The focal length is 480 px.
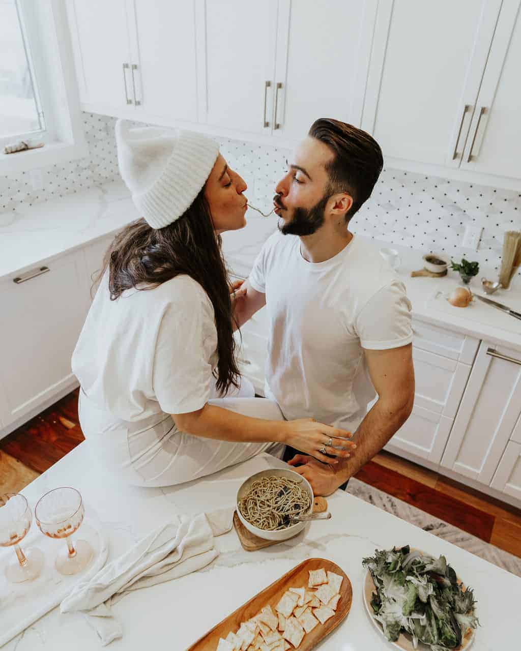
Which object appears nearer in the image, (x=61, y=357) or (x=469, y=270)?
(x=469, y=270)

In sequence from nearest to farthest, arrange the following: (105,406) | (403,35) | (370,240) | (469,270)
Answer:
(105,406) < (403,35) < (469,270) < (370,240)

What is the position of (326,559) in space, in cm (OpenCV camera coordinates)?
(14, 51, 105)

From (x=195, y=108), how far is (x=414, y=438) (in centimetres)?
199

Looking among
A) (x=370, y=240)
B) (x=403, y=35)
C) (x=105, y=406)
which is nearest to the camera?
(x=105, y=406)

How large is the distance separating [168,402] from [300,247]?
68cm

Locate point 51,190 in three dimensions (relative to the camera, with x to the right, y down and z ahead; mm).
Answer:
(-1302, -842, 2994)

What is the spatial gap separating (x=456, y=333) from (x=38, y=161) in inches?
97.0

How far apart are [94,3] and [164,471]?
8.21ft

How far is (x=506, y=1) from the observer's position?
160 centimetres

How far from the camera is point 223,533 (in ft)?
3.57

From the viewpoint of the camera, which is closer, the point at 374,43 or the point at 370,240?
the point at 374,43

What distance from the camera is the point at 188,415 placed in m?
1.12

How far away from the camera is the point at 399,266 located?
2.37 metres

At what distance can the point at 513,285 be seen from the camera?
2.28 m

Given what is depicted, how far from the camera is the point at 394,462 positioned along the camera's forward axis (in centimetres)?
249

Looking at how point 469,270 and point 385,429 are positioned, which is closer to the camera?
point 385,429

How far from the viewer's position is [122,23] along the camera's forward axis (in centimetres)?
246

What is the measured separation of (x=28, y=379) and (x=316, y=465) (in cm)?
184

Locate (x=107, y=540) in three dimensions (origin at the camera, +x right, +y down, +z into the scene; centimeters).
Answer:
(-34, 48, 107)

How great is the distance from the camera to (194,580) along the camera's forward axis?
1.00 meters

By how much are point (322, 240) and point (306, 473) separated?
66cm

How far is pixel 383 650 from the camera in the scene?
0.90 meters
